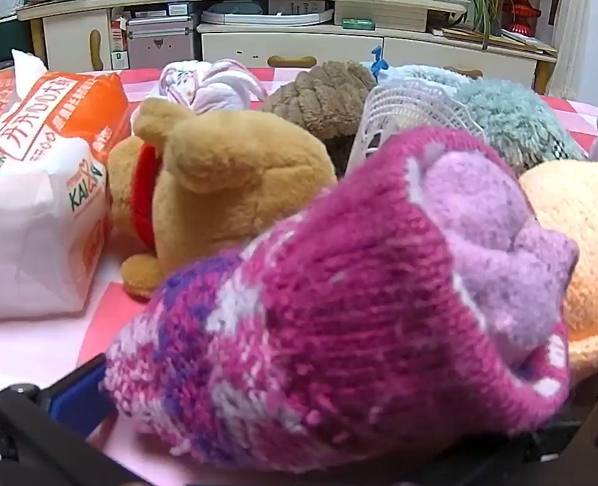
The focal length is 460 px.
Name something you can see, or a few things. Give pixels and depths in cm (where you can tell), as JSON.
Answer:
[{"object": "white mesh basket", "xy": [410, 113]}, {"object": "magenta knit hat", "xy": [337, 315]}, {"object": "tan teddy bear", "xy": [214, 181], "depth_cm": 13.6}, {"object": "tissue pack", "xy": [0, 205], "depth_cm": 13.2}]

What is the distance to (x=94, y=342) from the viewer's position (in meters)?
0.162

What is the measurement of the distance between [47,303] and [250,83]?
185mm

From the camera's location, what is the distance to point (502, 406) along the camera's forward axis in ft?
0.221

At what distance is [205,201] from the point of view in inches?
5.65

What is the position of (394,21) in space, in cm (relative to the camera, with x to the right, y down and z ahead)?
(29.1, -65.7, 122.9)

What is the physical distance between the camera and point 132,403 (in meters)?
0.105

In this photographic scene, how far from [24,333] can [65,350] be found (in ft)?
0.074

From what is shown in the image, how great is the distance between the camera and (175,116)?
0.150 meters

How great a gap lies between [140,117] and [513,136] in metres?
0.148

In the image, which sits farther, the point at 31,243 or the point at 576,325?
the point at 31,243

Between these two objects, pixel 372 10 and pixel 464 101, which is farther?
pixel 372 10

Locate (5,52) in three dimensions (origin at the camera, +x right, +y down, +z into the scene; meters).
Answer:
(-0.993, -0.666, 1.230)

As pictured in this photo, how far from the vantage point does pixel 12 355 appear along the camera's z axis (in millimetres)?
151

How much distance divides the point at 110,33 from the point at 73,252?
1.317m

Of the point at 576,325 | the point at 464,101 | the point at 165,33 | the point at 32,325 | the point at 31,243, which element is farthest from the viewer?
the point at 165,33

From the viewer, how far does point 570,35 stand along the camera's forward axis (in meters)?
1.154

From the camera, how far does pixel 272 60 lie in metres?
1.247
